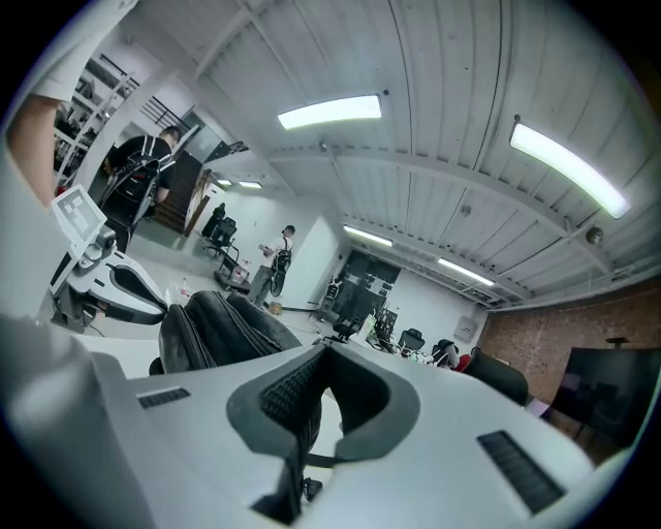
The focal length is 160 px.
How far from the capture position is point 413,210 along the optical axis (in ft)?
7.797

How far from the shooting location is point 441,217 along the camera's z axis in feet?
6.926

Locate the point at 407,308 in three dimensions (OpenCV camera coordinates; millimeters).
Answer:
(2117, 1102, 3905)

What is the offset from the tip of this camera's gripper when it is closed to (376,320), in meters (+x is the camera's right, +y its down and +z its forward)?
(0.498, 0.500, 1.436)

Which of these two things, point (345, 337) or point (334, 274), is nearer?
point (345, 337)

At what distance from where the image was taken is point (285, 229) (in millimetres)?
2844

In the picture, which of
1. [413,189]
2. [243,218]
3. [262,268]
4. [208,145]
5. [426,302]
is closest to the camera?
[413,189]

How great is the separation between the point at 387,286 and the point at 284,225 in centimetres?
318.9

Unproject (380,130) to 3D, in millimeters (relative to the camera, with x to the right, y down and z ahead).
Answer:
(573, -1535, 1366)

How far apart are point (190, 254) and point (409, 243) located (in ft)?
16.254

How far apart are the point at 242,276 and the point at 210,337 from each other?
3.413 meters

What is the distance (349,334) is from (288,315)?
1.427 m

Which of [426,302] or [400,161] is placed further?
[426,302]

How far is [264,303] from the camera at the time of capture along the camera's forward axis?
311.7 cm

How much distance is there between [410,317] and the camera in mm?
3820

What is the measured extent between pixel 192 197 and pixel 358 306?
6370mm

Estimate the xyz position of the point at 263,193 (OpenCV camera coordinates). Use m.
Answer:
(-1.971, -2.234, 4.239)

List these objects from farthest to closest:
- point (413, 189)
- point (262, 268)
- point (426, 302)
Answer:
point (426, 302) → point (262, 268) → point (413, 189)

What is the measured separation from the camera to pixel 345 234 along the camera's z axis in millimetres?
4484

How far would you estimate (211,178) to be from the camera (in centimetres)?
436.4

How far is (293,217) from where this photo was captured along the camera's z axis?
352.2 centimetres

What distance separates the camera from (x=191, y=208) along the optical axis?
3738 mm

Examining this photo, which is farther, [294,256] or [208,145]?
[208,145]

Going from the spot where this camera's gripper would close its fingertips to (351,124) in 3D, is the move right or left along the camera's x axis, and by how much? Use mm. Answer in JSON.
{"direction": "right", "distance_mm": 271}

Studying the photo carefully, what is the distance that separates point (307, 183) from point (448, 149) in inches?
110.61

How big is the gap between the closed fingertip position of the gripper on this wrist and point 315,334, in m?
3.398

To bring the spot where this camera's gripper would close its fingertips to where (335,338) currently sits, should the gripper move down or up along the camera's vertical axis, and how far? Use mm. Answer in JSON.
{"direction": "down", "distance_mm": 1512}
